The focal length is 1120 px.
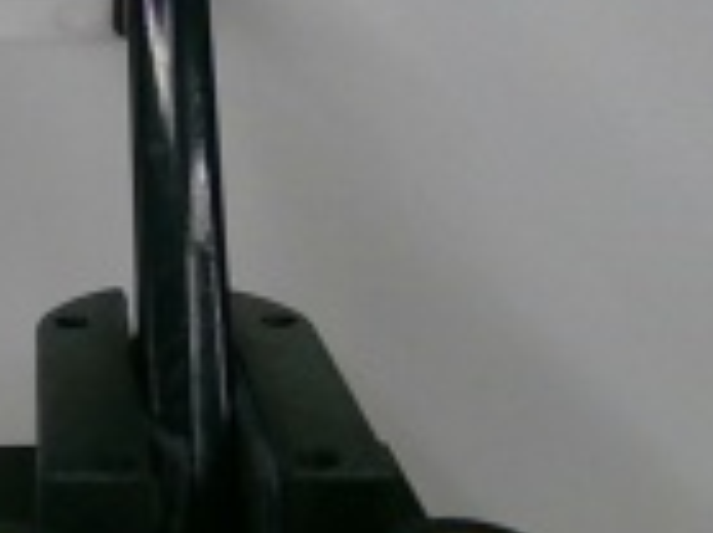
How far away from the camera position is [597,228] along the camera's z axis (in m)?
0.171

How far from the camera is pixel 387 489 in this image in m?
0.077

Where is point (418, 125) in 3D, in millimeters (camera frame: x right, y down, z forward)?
(8, -21, 174)

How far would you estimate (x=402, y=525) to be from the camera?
0.250ft

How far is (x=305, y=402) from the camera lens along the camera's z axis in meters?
0.085

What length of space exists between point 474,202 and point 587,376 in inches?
1.21

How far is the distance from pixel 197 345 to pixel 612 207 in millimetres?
100

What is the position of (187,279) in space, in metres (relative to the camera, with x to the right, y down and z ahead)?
(-0.014, 0.001, 0.089)

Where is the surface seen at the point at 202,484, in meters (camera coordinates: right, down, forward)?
(-0.012, 0.017, 0.084)

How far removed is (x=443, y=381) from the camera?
15.1 cm

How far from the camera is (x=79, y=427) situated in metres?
0.080

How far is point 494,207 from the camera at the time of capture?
17.1cm

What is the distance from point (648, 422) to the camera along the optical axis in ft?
0.498

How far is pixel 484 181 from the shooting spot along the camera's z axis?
0.172 m
